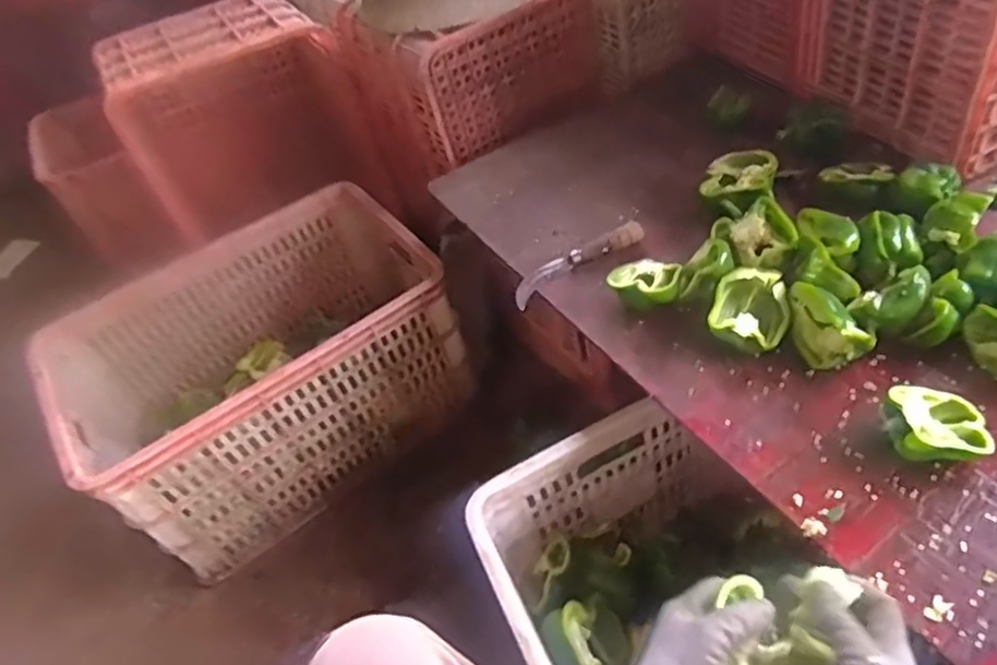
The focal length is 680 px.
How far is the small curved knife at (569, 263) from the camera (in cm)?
85.4
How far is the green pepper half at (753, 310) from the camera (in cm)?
74.7
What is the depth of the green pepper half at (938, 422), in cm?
61.0
